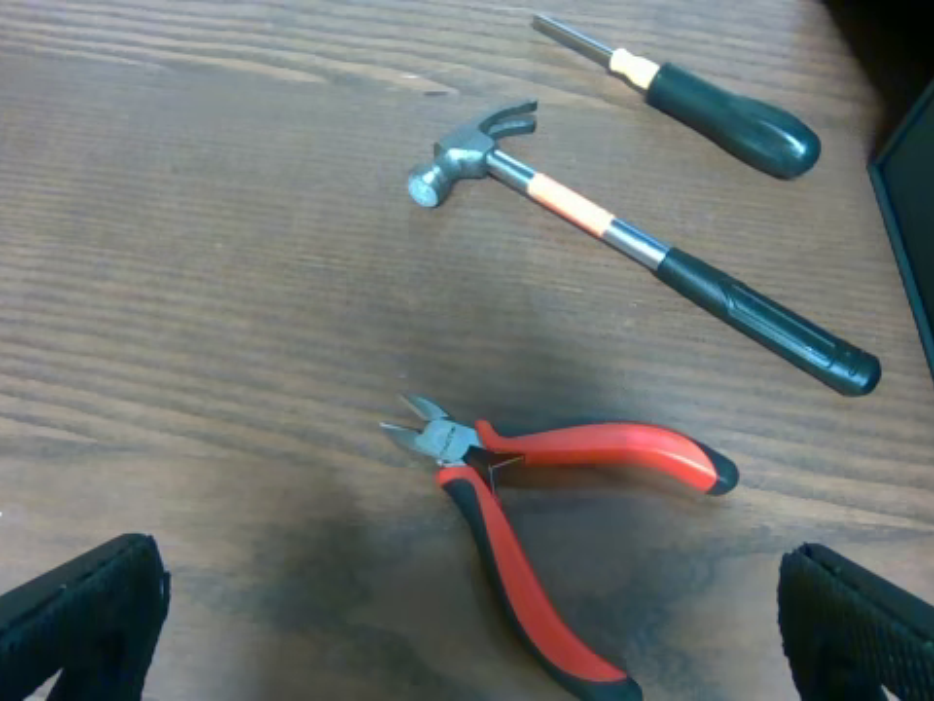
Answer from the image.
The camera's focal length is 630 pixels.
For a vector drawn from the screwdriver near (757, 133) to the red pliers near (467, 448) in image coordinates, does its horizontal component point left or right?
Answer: left
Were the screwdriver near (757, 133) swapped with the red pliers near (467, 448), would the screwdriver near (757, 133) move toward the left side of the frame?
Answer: yes
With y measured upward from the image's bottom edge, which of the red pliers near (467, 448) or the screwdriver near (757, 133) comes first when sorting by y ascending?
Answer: the red pliers
